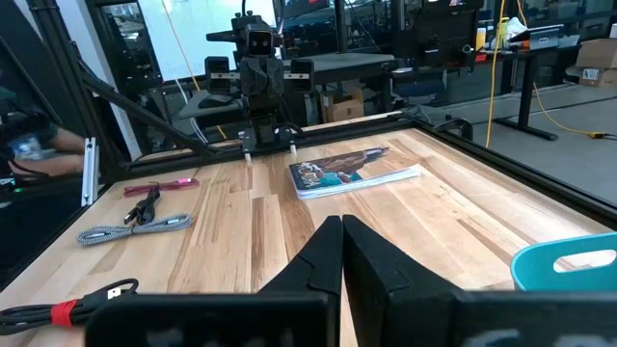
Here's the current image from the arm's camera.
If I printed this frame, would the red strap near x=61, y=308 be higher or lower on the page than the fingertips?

In the frame, the red strap near x=61, y=308 appears lower than the fingertips.

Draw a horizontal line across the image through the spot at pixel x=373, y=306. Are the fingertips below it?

No.

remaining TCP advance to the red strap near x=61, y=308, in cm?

Ignoring sideways offset, the red strap near x=61, y=308 is ahead of the fingertips along the gripper's pointing direction by 14.3 cm.

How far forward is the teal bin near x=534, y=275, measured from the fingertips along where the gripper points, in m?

Counting only the direction the gripper points, the teal bin near x=534, y=275 is ahead of the jaw tips by 0.102 m.

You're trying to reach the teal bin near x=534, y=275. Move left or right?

To bring the tool in line with the teal bin near x=534, y=275, nudge it right.

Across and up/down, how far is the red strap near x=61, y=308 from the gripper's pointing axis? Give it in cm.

In the gripper's own frame, pointing the fingers straight at the red strap near x=61, y=308 calls for a shift of 26.1 cm left and 17.7 cm down.

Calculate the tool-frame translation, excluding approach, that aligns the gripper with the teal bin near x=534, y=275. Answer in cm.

The alignment correction needed for the teal bin near x=534, y=275 in the end effector's frame is 15.9 cm right and 10.2 cm down.

